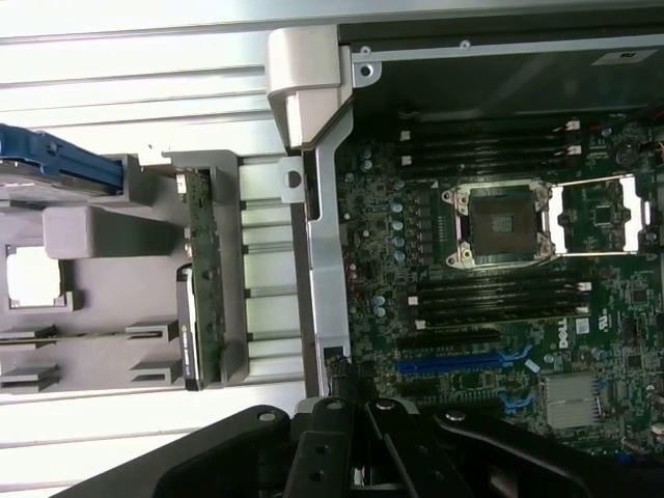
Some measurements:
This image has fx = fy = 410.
- point x=198, y=381 depth from viewpoint: 0.29 m
- depth of point x=632, y=32: 0.21 m
- point x=153, y=223 depth estimate: 0.33 m
- point x=443, y=332 distance from lens: 0.35 m
